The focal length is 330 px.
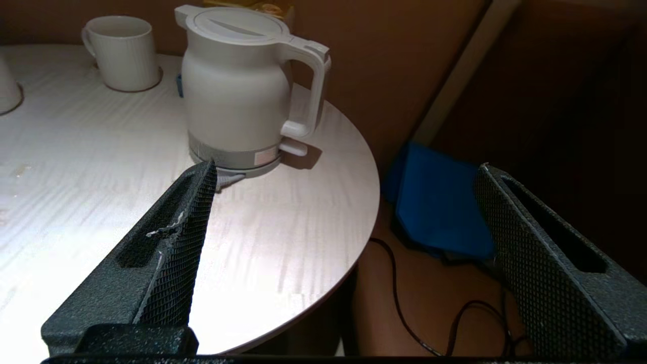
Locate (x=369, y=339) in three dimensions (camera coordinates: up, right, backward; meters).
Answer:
(-0.324, 0.094, -0.676)

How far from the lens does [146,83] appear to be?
56.0cm

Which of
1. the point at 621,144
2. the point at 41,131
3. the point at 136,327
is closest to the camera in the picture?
the point at 136,327

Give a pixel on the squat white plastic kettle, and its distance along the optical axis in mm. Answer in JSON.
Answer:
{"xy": [237, 86], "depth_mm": 358}

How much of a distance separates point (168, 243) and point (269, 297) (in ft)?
0.907

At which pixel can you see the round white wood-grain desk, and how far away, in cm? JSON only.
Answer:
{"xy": [101, 202], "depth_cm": 38.9}

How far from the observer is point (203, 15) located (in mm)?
368

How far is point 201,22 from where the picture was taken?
356 mm

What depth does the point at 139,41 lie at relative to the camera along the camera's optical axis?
0.512 metres

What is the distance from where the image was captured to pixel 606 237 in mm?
626

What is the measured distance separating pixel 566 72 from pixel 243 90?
665 mm

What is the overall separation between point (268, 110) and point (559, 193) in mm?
706

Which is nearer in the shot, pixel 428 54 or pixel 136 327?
pixel 136 327

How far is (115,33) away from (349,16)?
0.424 metres

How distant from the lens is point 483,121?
0.782 meters

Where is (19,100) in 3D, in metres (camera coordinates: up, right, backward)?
(0.127, -0.461, -0.487)

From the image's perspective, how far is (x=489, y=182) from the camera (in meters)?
0.109

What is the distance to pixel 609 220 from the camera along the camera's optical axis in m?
0.618
